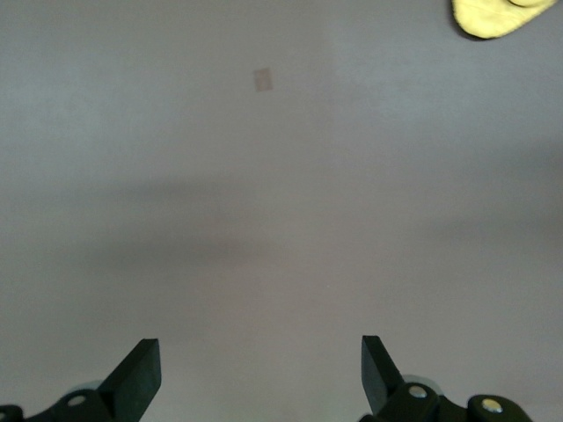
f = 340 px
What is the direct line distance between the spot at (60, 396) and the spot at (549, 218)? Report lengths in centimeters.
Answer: 89.2 centimeters
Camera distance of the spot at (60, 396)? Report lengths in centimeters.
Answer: 62.5 centimeters
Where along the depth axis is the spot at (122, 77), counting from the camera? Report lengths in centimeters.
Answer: 48.3 centimeters
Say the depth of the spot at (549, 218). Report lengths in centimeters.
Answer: 52.0 centimeters
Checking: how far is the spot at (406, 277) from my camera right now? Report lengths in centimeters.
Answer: 55.0 centimeters
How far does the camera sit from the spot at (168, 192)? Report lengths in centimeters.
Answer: 52.3 centimeters
